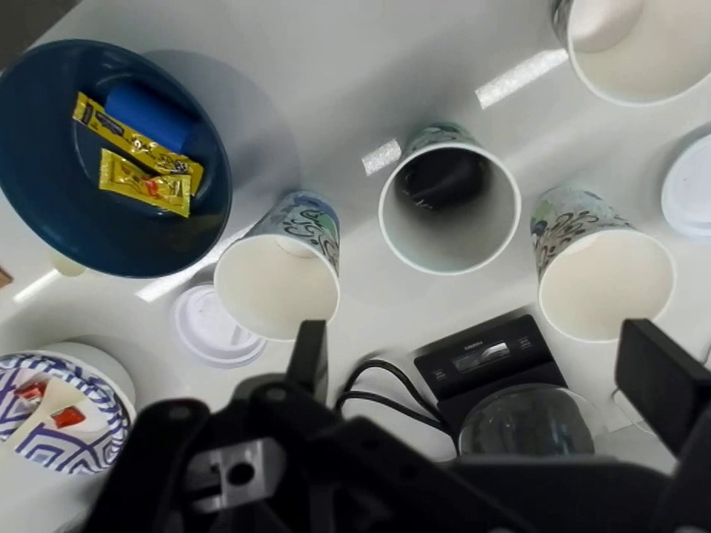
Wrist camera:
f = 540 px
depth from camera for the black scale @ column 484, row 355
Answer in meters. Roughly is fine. around 0.51 m
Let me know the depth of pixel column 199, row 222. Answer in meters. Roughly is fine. around 0.45 m
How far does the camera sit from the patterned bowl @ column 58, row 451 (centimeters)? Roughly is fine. around 55 cm
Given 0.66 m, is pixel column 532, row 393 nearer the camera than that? yes
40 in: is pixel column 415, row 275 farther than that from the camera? no
